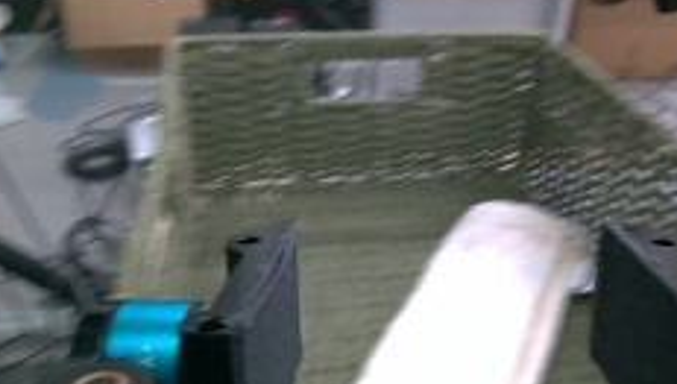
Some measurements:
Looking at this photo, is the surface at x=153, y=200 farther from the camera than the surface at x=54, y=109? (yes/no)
no
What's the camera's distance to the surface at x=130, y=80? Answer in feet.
8.1
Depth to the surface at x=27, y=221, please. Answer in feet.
5.5
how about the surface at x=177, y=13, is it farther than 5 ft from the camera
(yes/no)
yes
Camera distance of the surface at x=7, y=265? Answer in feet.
3.9
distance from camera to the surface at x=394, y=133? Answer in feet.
1.6
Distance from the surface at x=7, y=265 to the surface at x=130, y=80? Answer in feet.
4.6
